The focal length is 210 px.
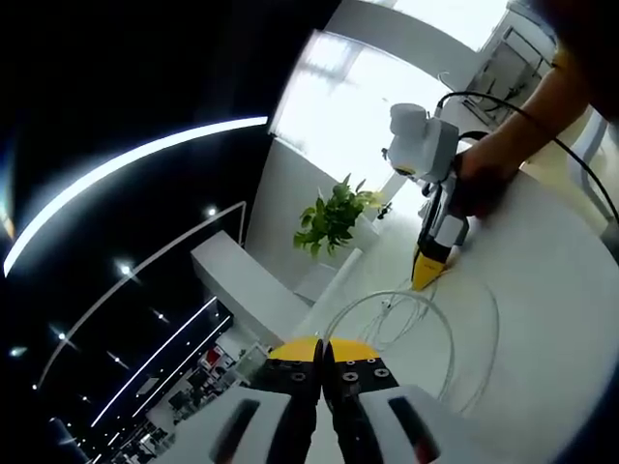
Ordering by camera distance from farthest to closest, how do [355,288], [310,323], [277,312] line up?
[277,312] > [310,323] > [355,288]

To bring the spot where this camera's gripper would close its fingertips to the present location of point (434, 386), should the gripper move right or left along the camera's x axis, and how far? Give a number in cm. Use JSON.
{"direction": "right", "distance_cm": 8.0}

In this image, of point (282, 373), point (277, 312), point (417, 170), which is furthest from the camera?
point (277, 312)

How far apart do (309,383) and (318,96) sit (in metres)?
2.68

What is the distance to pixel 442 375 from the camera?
99 mm

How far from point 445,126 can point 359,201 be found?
0.77 m

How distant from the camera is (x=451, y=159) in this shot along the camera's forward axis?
155mm

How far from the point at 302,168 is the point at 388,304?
2635 mm

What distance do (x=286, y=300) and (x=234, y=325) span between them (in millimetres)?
2950

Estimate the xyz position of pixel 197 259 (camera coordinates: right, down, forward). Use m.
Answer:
(-1.841, 0.214, 2.685)

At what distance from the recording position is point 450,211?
6.53 inches

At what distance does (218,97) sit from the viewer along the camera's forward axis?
1579 millimetres

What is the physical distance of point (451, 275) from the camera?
0.18 meters

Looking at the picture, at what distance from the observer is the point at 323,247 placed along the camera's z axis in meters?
3.16

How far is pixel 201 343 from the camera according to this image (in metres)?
4.08

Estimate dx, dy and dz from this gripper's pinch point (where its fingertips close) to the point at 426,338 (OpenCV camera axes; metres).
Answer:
(0.096, 0.032, 0.025)

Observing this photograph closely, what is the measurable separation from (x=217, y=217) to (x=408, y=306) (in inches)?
127.84

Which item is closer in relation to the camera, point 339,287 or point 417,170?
point 417,170

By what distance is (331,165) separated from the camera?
2454 millimetres

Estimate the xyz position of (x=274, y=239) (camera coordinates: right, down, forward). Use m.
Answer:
(-0.842, -0.112, 3.705)

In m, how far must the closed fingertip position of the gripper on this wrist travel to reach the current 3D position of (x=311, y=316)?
0.89

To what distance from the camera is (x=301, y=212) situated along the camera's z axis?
3.04 metres

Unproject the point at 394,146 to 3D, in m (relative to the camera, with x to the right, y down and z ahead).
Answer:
(0.076, -0.102, 0.183)

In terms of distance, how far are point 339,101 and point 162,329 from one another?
209.65 inches

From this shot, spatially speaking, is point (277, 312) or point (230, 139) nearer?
point (230, 139)

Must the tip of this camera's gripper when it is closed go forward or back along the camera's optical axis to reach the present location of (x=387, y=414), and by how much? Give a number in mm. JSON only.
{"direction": "back", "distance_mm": 82}

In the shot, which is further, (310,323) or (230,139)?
(230,139)
